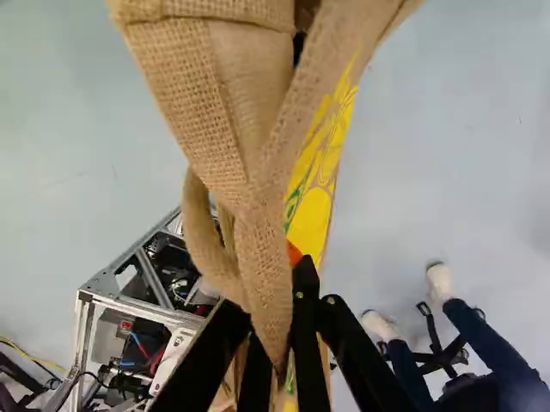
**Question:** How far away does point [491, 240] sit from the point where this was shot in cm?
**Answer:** Point [491, 240] sits about 105.4 cm away.

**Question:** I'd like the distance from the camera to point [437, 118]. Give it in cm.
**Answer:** It's 80.8 cm away.

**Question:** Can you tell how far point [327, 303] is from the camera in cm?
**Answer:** Somewhere near 12.4 cm.

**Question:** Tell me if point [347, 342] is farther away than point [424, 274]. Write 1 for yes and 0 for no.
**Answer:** 0

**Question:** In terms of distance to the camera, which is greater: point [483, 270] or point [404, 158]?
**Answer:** It's point [483, 270].

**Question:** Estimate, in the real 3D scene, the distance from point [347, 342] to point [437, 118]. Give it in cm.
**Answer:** I get 101.8 cm.

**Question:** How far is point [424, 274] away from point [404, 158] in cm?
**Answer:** About 66.7 cm.

